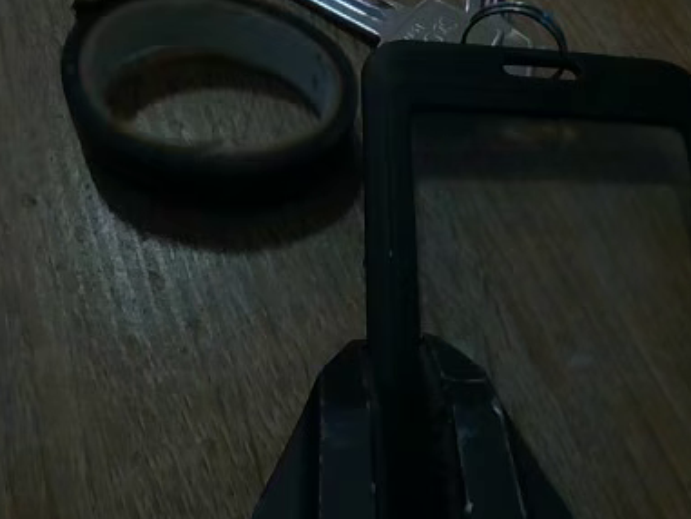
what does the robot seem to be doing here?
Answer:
gripping a badge holder by its edge
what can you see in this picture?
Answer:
a roll of black tape, a black-framed badge holder, some keys on a ring and a dark gripper, all over a wooden surface.
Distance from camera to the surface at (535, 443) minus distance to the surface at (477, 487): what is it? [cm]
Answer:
By about 3.6 centimeters.
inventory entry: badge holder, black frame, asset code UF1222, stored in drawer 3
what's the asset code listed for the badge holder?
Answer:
the asset code listed is UF1222.
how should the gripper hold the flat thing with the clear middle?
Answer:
by its rim, gently
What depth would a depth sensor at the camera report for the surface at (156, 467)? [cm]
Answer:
10.0 centimeters, roughly.
